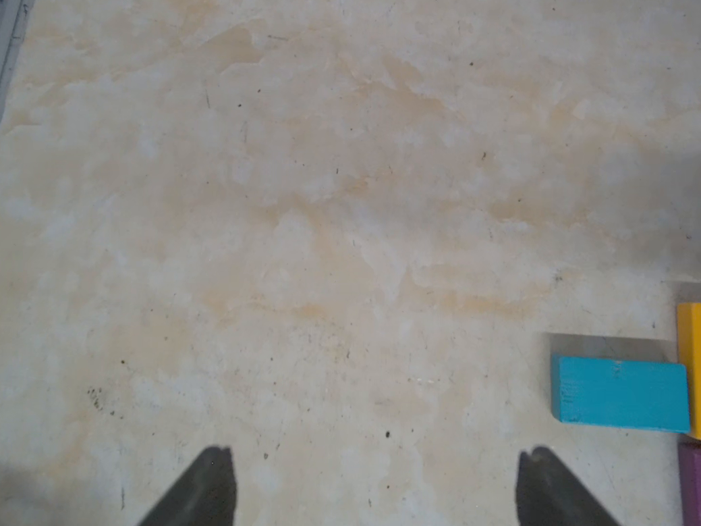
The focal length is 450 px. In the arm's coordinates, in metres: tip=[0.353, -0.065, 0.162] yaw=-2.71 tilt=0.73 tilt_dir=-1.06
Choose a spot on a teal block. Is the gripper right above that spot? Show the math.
Teal block: at (621, 392)
Spot straight below the gripper: (380, 376)
Offset right in the picture: about 0.115 m
Offset up in the picture: about -0.006 m
Picture right, in the arm's axes = (cos(yaw), sin(yaw)) = (cos(-2.71), sin(-2.71)) = (-0.908, -0.418)
Picture up, in the arm's axes = (-sin(yaw), cos(yaw)) = (0.418, -0.908)
Move = offset right * picture right + offset up * picture up = 0.115 * (-0.908, -0.418) + (-0.006) * (0.418, -0.908) = (-0.107, -0.043) m
New position = tip + move = (0.353, -0.065) + (-0.107, -0.043) = (0.246, -0.108) m
Length of the move = sqrt((-0.107)^2 + (-0.043)^2) = 0.115 m
Lined up (within 0.02 m)? 0.115 >= 0.02, so no
